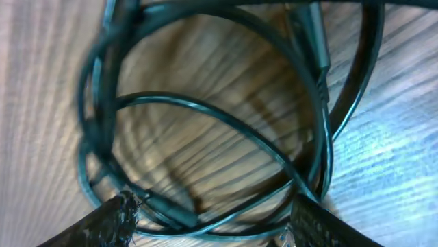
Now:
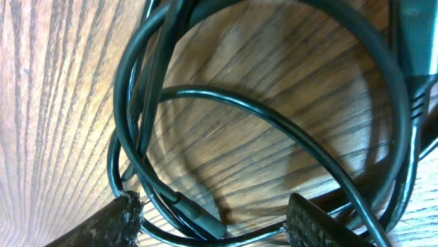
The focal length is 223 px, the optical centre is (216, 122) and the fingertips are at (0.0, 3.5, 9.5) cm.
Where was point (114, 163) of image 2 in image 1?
[84, 166]
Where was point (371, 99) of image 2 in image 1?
[292, 90]
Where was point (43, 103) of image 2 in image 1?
[7, 114]
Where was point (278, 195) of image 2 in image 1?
[233, 179]
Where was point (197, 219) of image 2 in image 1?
[170, 211]
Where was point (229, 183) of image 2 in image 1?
[193, 173]
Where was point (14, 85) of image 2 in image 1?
out of view
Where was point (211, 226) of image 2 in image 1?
[183, 215]
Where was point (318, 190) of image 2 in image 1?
[265, 170]
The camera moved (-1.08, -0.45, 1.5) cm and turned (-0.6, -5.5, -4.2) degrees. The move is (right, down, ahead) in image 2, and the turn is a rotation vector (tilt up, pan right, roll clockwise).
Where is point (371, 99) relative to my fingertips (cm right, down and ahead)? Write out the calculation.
Match in image 1: (292, 90)
Lens distortion: small
Without the rotation = (292, 90) rotated by (0.6, 5.5, 4.2) degrees = (319, 93)
Shift in x = 319 − 371 = -52 px
Pixels from centre = 319 − 216 = 103 px
Depth = (focal length × move right − pixels from centre × move ahead) ÷ shift = (223 × (-1.08) − 103 × 1.5) ÷ (-52) = (-240.84 − 154.5) ÷ (-52) = -395.34 ÷ (-52) = 7.6 cm
Right of the camera = (x − centre x) × depth ÷ focal length = (371 − 216) × 7.6 ÷ 223 = 5.3 cm
Down from the camera = (y − centre y) × depth ÷ focal length = (99 − 122) × 7.6 ÷ 223 = -0.8 cm
From the fingertips = (right, down, depth) − fingertips = (5.3, -0.8, 7.6) − (0.0, 3.5, 9.5) = (5.3, -4.3, -1.9) cm
Is that point where the fingertips would close? no
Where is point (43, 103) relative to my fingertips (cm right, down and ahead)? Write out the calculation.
Match in image 1: (7, 114)
Lens distortion: small
Without the rotation = (7, 114) rotated by (0.6, 5.5, 4.2) degrees = (45, 99)
Shift in y = 99 − 103 = -4 px, too small to triangulate
Estimated depth ≈ 14.7 cm
Right of the camera ≈ -11.6 cm
Down from the camera ≈ -1.2 cm
From the fingertips = (right, down, depth) − fingertips = (-11.6, -1.2, 14.7) − (0.0, 3.5, 9.5) = (-11.6, -4.7, 5.2) cm
Is that point where the fingertips would close? no
